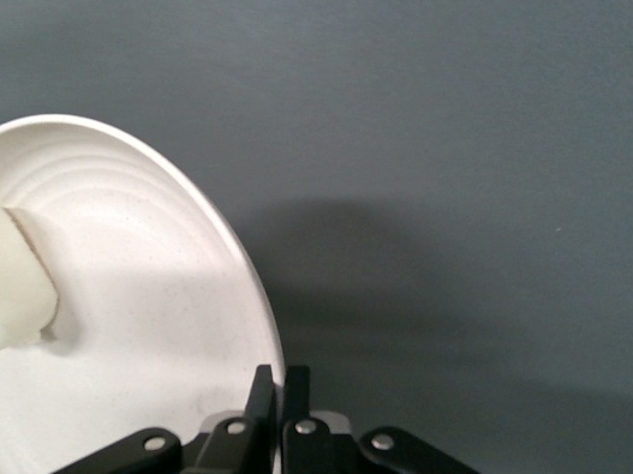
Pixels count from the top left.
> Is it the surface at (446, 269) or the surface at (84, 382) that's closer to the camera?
surface at (84, 382)
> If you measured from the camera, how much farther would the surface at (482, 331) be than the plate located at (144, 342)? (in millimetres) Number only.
58
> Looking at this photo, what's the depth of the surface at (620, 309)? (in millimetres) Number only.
232
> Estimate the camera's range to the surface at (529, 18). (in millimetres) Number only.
224
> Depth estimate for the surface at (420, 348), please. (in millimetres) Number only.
268
